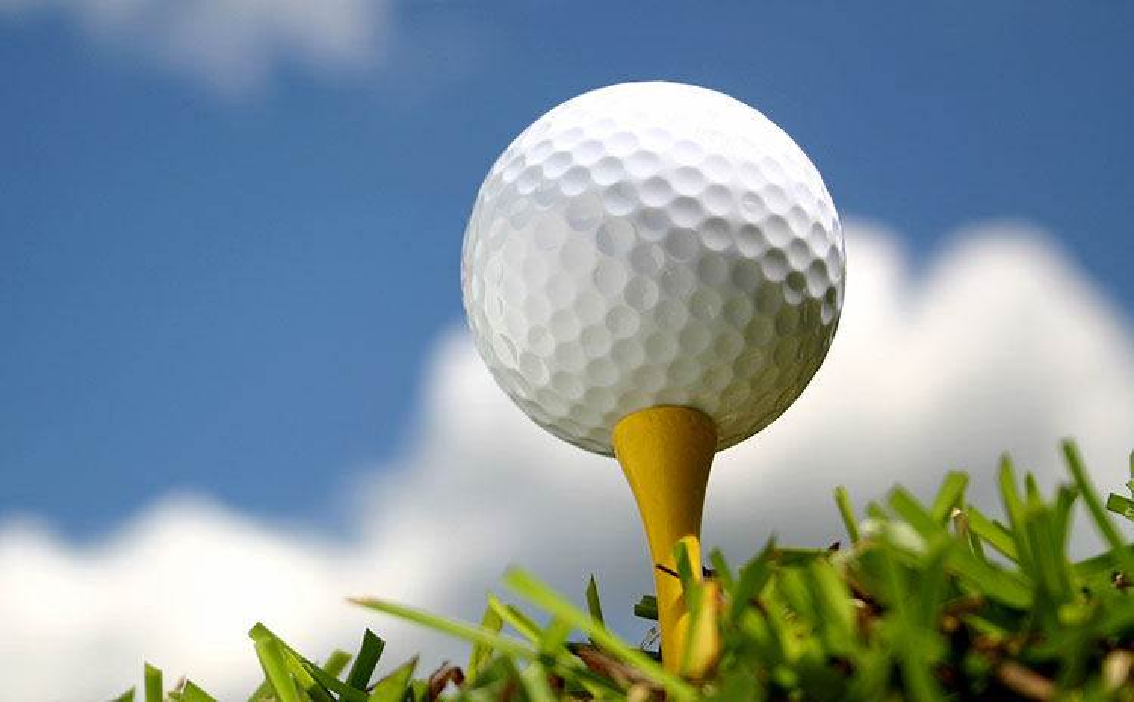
Looking through the camera, the golf tee at <669, 501> is about 18.3 cm away.
The golf ball at <652, 264> is at a depth of 18.1 cm.
Looking through the camera, the surface at <572, 386> is about 19.2 cm away.
The surface at <749, 304> lies at roughly 18.5 cm from the camera.
From the viewpoint of this photo, the surface at <667, 339> is 18.3 cm away.
